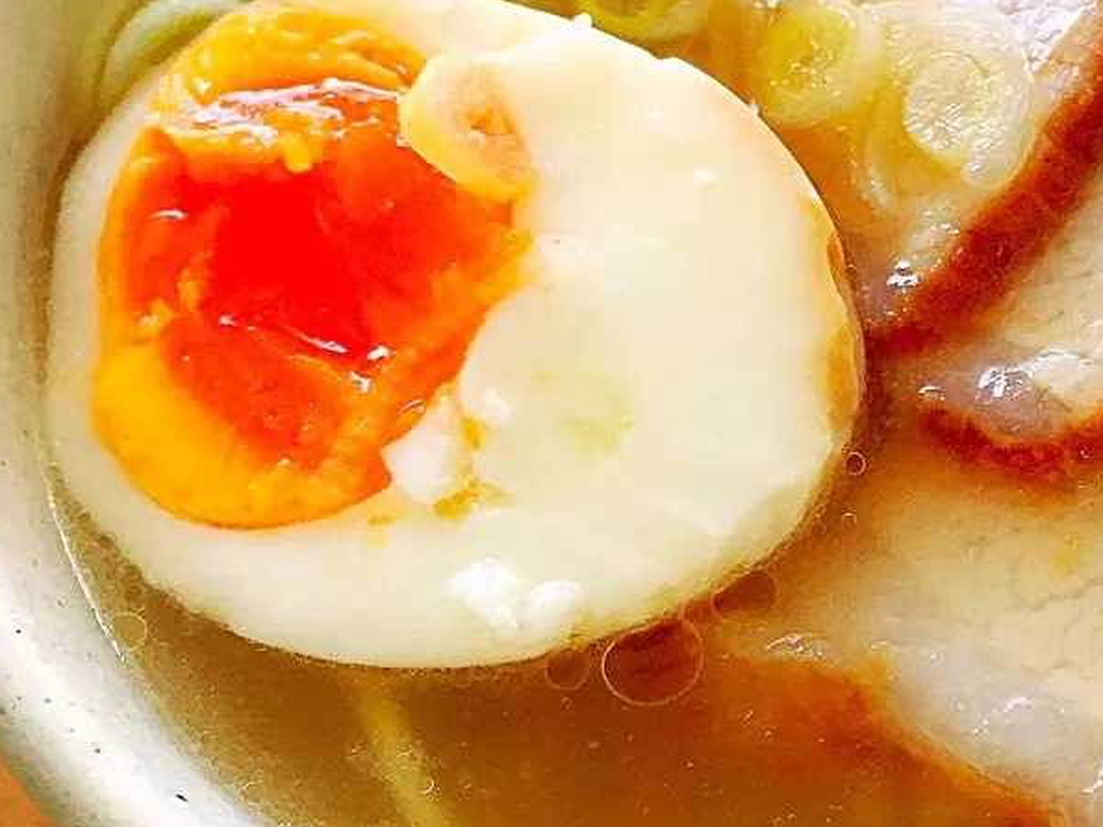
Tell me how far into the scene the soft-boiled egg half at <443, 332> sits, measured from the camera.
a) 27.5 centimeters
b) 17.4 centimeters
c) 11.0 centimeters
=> b
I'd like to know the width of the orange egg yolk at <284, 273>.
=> 2.6 centimeters
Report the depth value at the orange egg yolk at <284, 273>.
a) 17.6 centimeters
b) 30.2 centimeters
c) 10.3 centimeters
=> a
